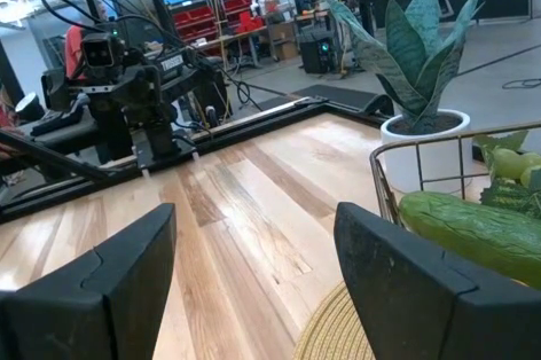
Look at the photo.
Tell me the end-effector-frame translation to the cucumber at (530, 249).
Shift 15.6 cm to the right, 6.1 cm down and 7.2 cm forward.
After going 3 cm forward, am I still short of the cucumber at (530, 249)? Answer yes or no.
yes
